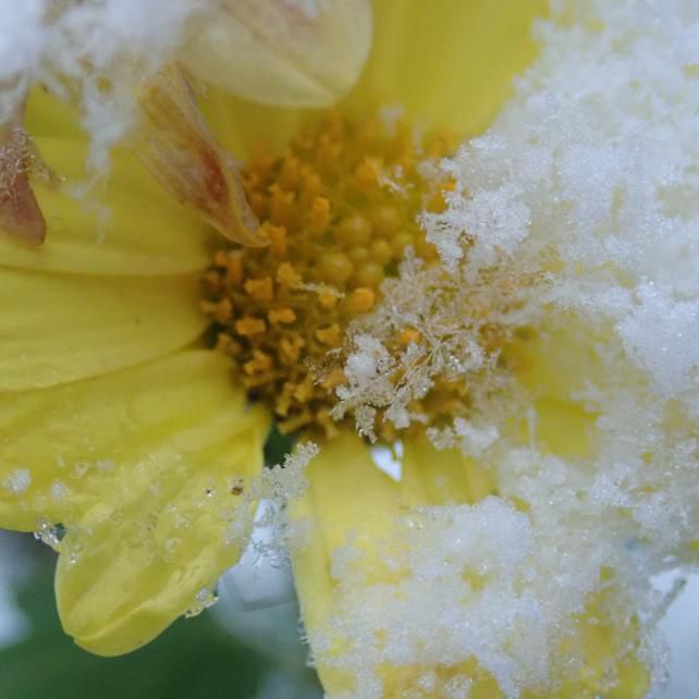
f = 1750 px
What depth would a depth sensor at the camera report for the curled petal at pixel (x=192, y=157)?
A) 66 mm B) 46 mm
A) 66 mm
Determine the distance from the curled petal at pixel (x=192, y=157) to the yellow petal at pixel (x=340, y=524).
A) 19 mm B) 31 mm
A) 19 mm
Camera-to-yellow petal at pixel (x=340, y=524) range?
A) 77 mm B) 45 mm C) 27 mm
A) 77 mm
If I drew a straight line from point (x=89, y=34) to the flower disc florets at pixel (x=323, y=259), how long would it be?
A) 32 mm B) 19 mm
B) 19 mm
